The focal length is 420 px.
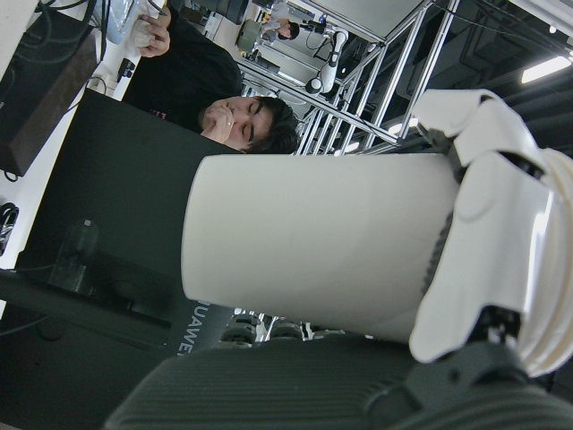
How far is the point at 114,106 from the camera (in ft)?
1.938

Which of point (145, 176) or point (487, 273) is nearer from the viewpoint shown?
point (487, 273)

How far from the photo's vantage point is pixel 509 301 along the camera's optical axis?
88 mm

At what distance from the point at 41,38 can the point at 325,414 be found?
0.644 m

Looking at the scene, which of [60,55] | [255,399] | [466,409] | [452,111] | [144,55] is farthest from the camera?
[144,55]

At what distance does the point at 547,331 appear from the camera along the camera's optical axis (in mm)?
114

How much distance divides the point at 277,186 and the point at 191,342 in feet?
1.812

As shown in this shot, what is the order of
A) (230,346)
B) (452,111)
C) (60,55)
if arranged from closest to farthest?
(452,111) → (230,346) → (60,55)

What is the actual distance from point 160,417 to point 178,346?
569 mm

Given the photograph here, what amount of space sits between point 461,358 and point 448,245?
1.05 inches

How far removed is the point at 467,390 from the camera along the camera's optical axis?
83mm

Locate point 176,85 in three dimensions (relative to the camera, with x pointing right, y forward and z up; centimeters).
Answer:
(-34.0, 127.1, 40.5)

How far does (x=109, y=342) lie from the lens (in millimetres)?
624

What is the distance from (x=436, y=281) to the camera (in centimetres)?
10.1

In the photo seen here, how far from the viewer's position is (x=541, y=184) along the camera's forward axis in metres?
0.098

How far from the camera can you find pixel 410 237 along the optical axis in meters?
0.124

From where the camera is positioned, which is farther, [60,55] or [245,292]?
[60,55]

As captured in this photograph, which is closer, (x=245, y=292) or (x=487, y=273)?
(x=487, y=273)

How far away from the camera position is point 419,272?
0.124 m

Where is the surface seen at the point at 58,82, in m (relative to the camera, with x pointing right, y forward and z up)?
(-0.314, 0.566, 0.185)

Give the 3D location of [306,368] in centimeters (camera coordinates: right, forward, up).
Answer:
(0.5, 11.4, -4.1)

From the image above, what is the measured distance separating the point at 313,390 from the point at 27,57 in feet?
2.057

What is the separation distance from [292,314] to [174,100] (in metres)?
1.236
